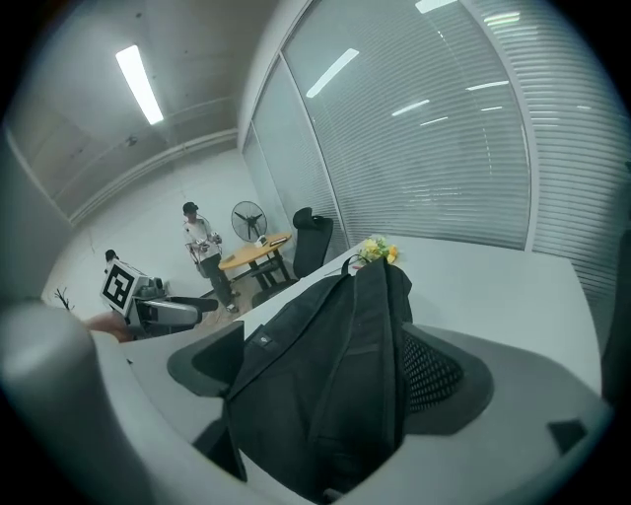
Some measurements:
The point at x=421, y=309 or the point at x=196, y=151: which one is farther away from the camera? the point at x=196, y=151
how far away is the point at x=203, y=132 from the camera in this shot about 2.00 m
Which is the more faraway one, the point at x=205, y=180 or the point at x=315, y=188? the point at x=205, y=180
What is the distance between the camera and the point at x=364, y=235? about 1.05 m
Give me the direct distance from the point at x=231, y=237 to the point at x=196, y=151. about 1.97 m
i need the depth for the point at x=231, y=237 about 2.73 m
